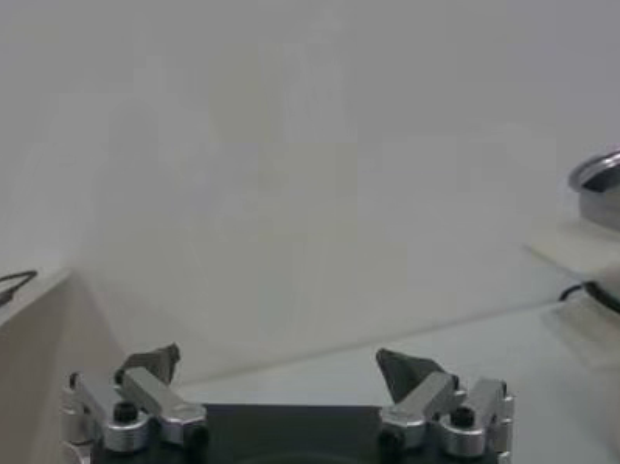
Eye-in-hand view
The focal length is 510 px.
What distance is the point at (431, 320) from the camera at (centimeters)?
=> 69.0 centimeters
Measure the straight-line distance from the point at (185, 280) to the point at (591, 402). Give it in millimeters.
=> 466 millimeters
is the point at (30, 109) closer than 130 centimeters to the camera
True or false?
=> true
